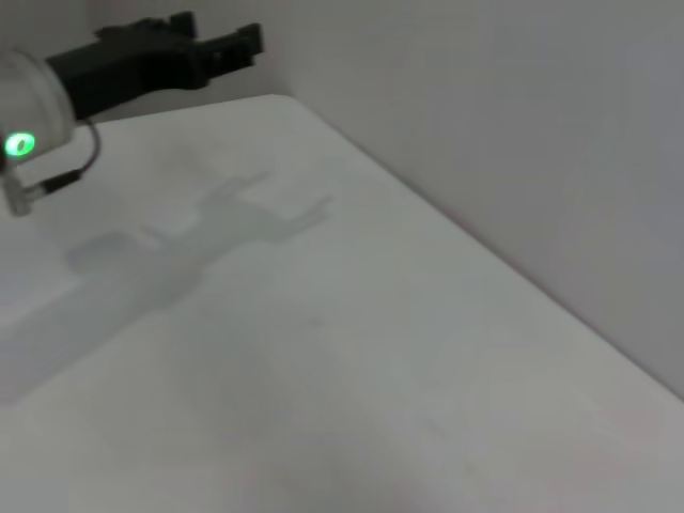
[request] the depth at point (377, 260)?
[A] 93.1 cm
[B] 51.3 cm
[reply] B
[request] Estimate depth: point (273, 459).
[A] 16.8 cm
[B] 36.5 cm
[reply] B
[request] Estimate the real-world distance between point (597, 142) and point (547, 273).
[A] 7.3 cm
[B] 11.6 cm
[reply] B
